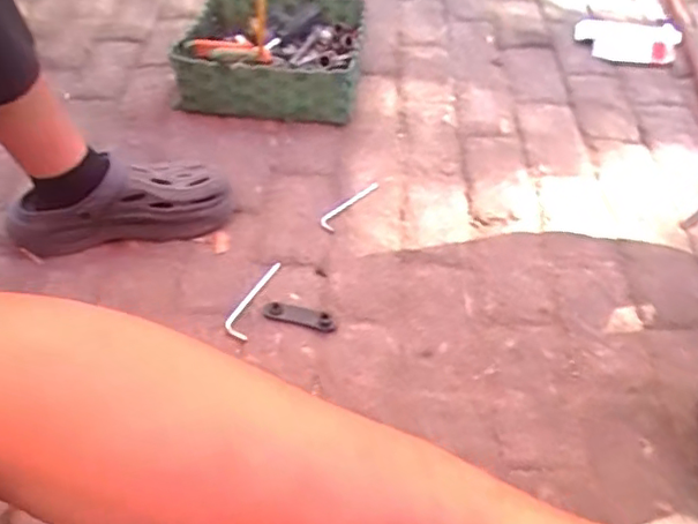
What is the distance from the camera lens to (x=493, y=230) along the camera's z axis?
3.345ft

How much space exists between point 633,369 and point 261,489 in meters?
0.67

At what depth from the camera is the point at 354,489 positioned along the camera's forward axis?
10.82 inches

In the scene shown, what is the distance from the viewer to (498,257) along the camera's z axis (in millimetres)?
975

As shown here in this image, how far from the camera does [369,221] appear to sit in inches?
39.65

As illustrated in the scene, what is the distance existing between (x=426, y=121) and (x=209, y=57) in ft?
1.28

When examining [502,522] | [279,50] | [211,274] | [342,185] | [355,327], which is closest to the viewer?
[502,522]

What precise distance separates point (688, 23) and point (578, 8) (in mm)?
228

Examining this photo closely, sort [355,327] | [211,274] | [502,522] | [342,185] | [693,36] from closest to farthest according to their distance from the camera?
1. [502,522]
2. [355,327]
3. [211,274]
4. [342,185]
5. [693,36]

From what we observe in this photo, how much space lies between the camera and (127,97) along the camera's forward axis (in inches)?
49.86

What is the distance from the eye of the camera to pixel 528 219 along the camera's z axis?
3.381ft

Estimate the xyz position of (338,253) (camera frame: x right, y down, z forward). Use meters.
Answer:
(-0.015, -0.012, 0.961)

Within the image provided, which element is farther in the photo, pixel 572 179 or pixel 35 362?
pixel 572 179

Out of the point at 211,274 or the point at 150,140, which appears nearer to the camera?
the point at 211,274

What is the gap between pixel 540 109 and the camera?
1233mm

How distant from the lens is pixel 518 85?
129.2cm

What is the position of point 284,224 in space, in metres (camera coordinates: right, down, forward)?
(-0.096, -0.056, 0.999)

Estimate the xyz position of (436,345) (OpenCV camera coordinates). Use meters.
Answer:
(0.111, 0.106, 0.856)

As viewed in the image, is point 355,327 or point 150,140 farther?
point 150,140

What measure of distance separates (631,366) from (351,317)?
0.35 metres

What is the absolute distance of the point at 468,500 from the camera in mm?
275

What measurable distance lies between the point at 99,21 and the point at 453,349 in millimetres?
1195
